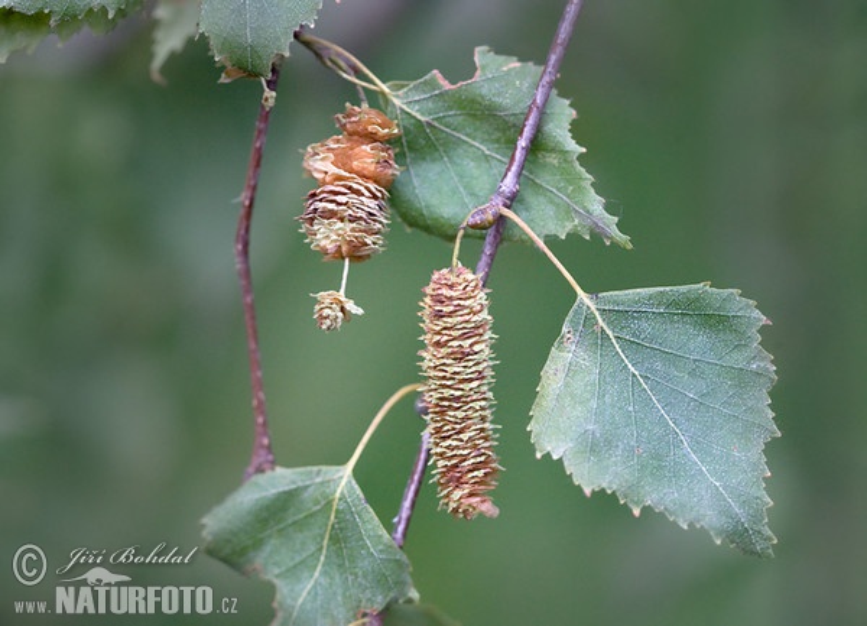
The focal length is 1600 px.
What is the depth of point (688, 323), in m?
0.19
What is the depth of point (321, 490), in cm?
19.7
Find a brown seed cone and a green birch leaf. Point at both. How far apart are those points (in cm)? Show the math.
Brown seed cone: at (460, 391), depth ≈ 18.3 cm
Green birch leaf: at (665, 406), depth ≈ 18.8 cm
Difference across the image ≈ 2.4 cm
Depth difference = 18.8 - 18.3 = 0.5 cm
Total distance = sqrt(difference across the image^2 + depth difference^2) = sqrt(2.4^2 + 0.5^2) = 2.5 cm
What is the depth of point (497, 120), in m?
0.20
